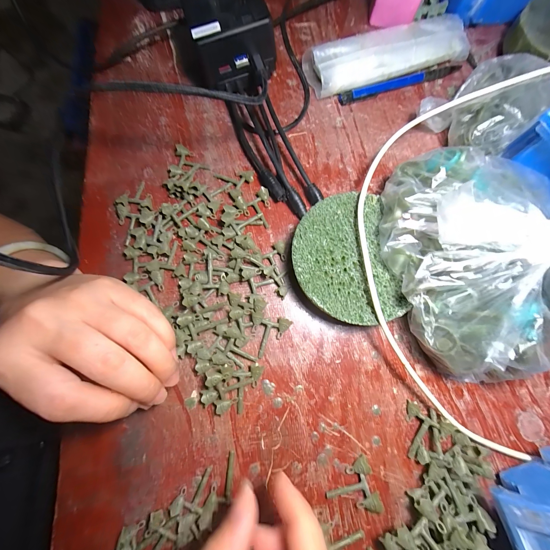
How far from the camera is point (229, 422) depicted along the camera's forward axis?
0.611 ft

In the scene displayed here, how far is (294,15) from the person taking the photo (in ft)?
0.925

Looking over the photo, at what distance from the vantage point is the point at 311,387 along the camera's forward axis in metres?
0.192

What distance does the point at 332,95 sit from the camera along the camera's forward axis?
255 mm

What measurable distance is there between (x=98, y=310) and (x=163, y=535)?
0.160m

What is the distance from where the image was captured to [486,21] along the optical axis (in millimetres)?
278

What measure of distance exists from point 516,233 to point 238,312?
0.189 m

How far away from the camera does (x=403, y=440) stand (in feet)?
0.604

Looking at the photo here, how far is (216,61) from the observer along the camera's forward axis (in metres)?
0.235

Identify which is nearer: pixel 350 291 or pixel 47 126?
pixel 350 291

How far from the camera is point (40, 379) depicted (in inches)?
4.61

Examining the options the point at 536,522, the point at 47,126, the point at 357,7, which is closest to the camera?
the point at 536,522

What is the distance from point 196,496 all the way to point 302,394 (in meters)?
0.101

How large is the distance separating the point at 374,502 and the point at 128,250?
0.272 meters

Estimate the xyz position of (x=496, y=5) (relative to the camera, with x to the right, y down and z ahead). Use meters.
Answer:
(0.243, -0.296, 0.263)

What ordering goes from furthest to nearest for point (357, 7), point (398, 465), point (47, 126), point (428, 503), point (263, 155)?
1. point (47, 126)
2. point (357, 7)
3. point (263, 155)
4. point (398, 465)
5. point (428, 503)

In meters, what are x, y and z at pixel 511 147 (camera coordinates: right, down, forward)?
(0.206, -0.111, 0.208)

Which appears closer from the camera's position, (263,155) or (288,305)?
(288,305)

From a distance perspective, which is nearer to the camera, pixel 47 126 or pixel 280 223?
pixel 280 223

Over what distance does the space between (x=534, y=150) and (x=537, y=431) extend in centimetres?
21.8

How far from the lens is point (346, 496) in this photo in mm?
175

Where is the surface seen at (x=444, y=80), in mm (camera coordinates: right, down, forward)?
(188, -215, 265)

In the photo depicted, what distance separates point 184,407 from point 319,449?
0.109 m
